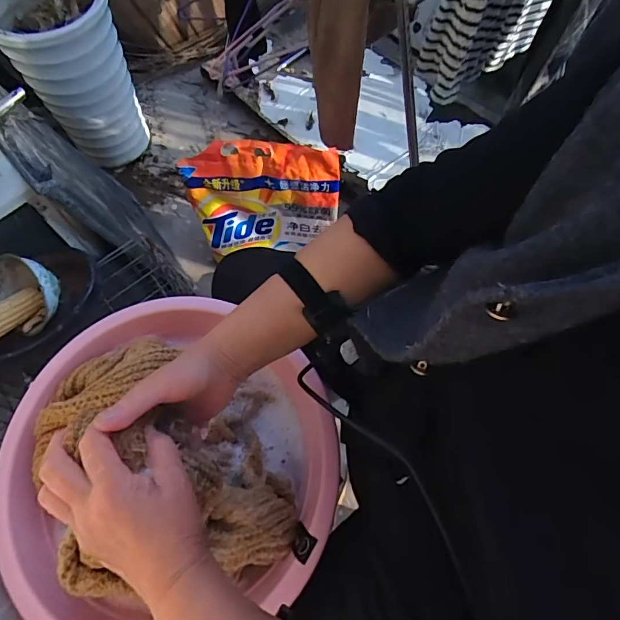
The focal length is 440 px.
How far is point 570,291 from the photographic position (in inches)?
7.68

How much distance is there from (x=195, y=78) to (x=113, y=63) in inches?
16.88

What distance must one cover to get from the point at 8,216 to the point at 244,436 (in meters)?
0.462

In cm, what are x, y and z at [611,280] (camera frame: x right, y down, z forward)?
(12.3, -1.3, 18.8)

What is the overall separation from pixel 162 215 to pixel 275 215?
421 millimetres

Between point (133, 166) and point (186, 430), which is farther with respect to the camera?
point (133, 166)

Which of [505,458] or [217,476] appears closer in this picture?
[505,458]

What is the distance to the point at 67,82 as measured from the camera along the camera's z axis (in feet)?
3.129

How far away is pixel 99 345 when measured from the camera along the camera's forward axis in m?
0.536

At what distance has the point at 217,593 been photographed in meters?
0.313

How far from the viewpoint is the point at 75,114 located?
1055mm

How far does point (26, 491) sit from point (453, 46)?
0.785m

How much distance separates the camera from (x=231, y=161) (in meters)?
0.852

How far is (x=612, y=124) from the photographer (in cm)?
19.3

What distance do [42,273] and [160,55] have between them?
1093 mm

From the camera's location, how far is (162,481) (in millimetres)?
337

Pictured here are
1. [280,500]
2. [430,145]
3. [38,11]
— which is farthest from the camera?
[430,145]

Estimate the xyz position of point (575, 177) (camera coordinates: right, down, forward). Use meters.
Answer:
(0.128, -0.065, 0.215)

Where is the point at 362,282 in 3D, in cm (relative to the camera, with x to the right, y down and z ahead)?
(4.4, -2.6, 38.8)

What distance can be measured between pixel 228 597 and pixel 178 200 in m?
1.106

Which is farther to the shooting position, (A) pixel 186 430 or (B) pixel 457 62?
(B) pixel 457 62

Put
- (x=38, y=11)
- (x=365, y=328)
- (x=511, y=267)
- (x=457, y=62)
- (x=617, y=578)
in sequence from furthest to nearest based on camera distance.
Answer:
1. (x=38, y=11)
2. (x=457, y=62)
3. (x=365, y=328)
4. (x=511, y=267)
5. (x=617, y=578)

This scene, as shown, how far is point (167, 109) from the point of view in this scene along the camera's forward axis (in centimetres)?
135.7
